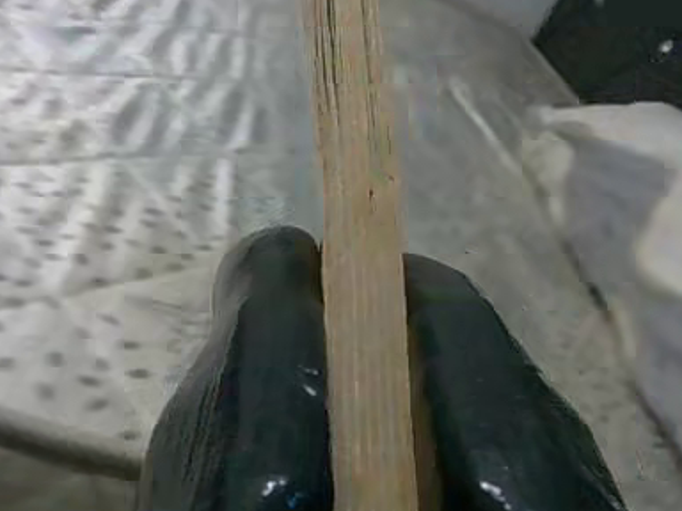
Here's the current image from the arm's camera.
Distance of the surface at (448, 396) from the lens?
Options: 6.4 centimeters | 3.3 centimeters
6.4 centimeters
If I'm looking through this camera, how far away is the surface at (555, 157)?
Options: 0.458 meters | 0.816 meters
0.816 meters
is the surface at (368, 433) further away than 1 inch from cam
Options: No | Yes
Yes
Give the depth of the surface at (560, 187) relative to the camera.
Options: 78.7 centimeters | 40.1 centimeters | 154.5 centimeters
78.7 centimeters
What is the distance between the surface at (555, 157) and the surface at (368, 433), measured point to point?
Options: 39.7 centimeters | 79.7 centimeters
79.7 centimeters
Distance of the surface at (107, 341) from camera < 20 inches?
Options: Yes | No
Yes
